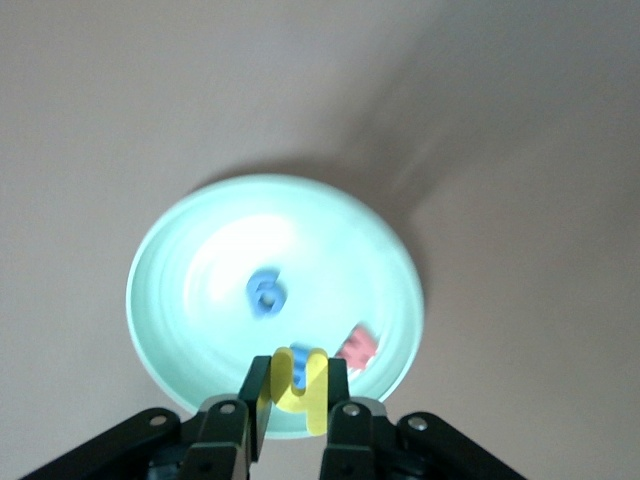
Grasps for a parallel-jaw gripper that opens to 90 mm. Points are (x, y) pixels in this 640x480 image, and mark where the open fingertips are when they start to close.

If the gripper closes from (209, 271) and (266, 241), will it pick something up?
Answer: No

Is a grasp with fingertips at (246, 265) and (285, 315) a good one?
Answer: No

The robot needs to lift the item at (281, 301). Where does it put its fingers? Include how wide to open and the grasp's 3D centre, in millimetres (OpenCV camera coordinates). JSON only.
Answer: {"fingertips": [[219, 295], [315, 290]], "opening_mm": 69, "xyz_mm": [-40, 34, 275]}

